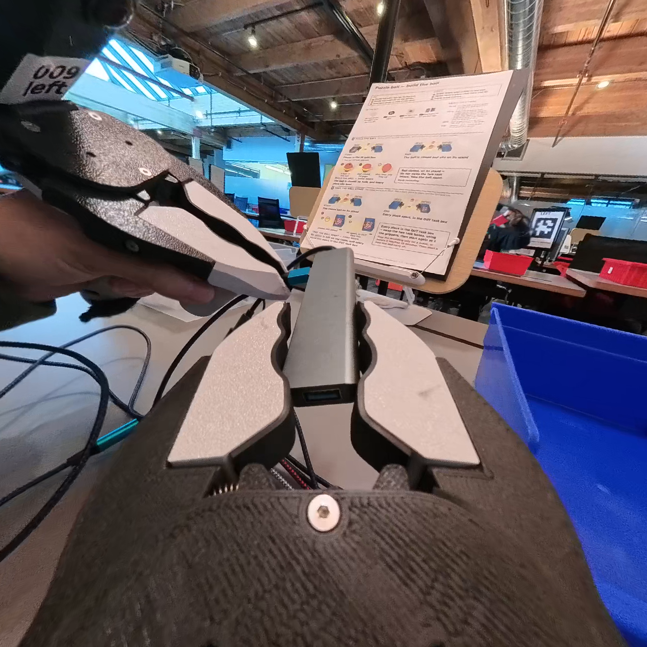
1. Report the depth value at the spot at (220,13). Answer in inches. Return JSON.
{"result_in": 144.8}
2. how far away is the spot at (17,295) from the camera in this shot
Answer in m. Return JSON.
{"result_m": 0.156}
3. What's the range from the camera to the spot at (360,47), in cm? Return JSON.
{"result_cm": 360.4}
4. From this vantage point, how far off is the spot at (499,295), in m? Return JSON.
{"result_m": 1.572}
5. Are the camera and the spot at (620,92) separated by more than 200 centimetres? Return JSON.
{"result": true}
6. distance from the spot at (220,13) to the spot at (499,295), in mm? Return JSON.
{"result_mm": 5150}
